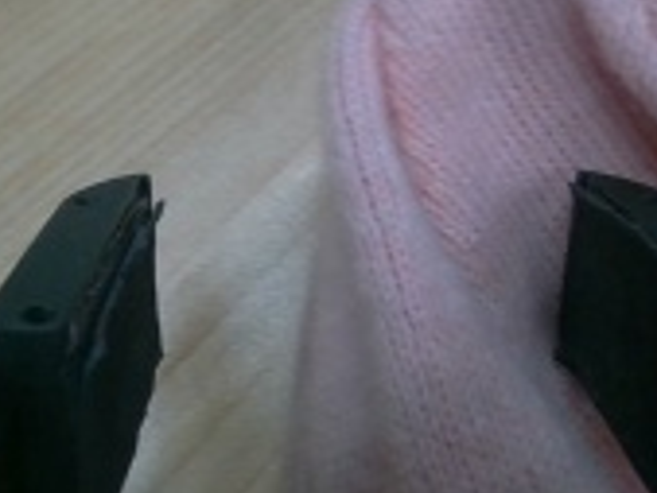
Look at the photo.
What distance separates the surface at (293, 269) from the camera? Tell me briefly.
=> Its depth is about 135 mm.
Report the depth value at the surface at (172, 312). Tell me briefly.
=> I'd say 133 mm.
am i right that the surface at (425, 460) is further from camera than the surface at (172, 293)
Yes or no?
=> No
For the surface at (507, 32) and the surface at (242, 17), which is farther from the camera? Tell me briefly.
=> The surface at (242, 17) is deeper.
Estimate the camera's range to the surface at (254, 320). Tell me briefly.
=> The camera is 133 mm from the surface at (254, 320).
